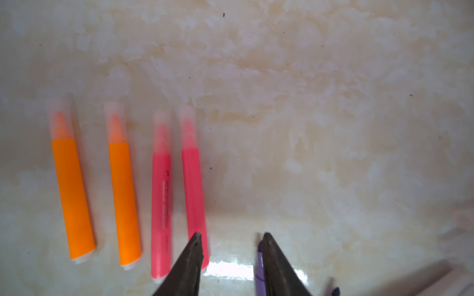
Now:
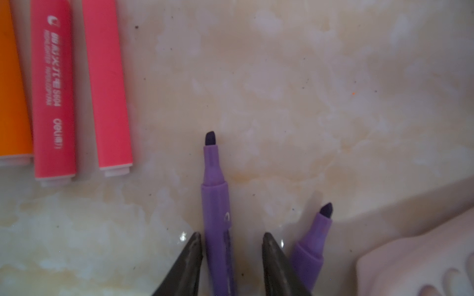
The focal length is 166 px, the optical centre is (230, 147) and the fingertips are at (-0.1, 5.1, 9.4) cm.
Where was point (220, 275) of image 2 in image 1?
out of view
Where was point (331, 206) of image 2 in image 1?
[338, 290]
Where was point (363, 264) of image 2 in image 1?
out of view
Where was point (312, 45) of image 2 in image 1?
[321, 180]
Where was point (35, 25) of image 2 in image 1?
[155, 178]
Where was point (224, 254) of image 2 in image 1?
out of view
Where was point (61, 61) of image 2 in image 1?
[166, 198]
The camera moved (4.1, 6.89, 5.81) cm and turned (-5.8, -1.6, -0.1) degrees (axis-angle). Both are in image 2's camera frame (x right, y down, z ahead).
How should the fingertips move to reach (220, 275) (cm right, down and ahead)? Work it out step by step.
Match in image 1: out of view, so can't triangulate
Depth by eye ~ 8.7 cm
Right of the camera ~ -0.5 cm
Down from the camera ~ 6.3 cm
From the fingertips = (right, down, depth) - fingertips = (-0.5, 6.3, 8.7) - (-0.1, 5.1, 9.4) = (-0.4, 1.2, -0.7) cm
Between the fingers? yes
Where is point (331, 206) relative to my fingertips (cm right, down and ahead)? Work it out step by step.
Match in image 1: (338, 290)
Lens distortion: small, but non-square pixels can throw off triangulation
Depth by eye ~ 9.0 cm
Right of the camera ~ 5.4 cm
Down from the camera ~ 3.0 cm
From the fingertips = (right, down, depth) - fingertips = (5.4, 3.0, 9.0) - (-0.1, 5.1, 9.4) = (5.5, -2.1, -0.4) cm
Between the fingers? no
